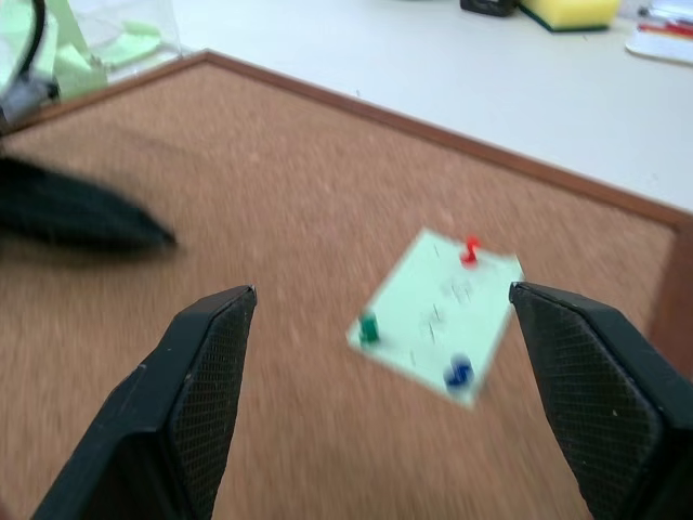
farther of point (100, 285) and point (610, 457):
point (100, 285)
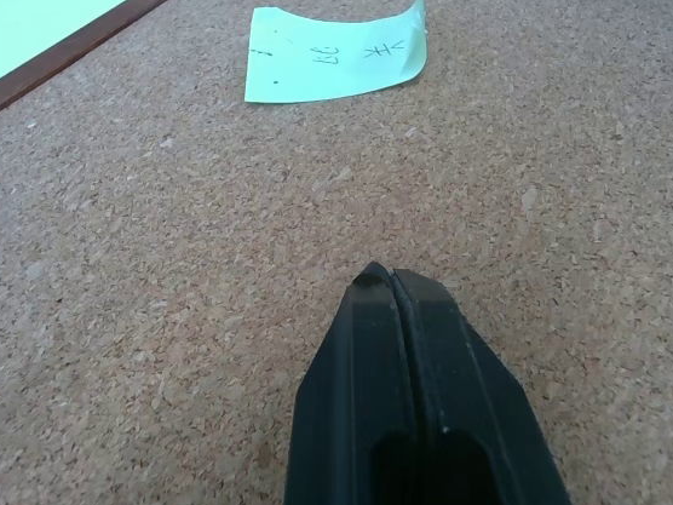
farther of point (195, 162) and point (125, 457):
point (195, 162)
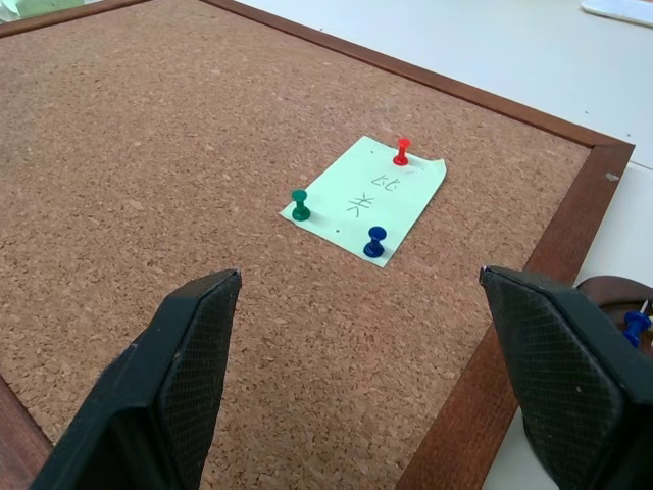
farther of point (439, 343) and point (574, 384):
point (439, 343)
